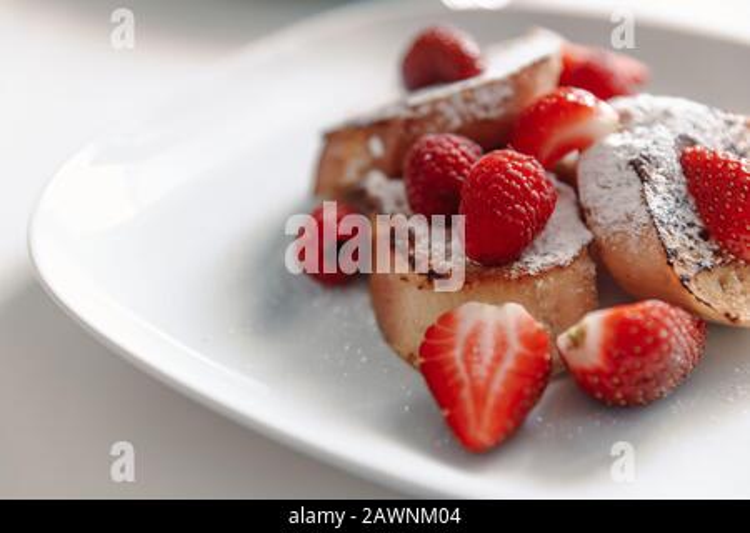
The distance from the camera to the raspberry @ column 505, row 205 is 34.5 centimeters.
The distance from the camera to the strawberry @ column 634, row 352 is 32.6 centimeters.
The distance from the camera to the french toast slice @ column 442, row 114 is 40.4 centimeters.
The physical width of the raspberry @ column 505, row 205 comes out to 1.9 centimeters.
